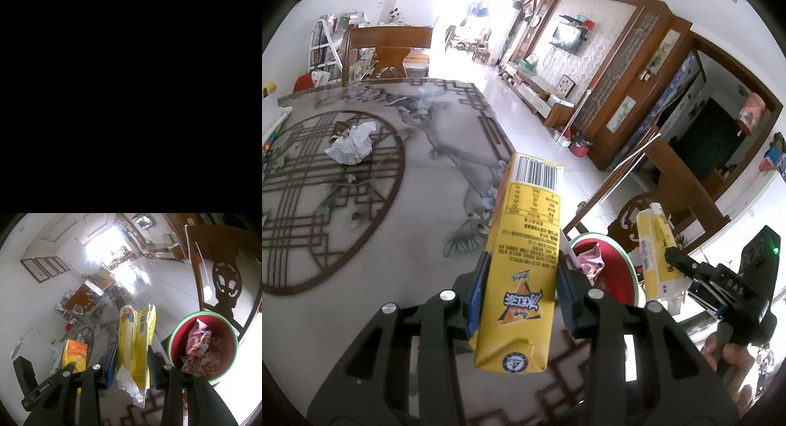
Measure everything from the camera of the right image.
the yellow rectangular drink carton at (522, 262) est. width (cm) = 3.0
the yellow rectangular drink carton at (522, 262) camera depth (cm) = 8.5
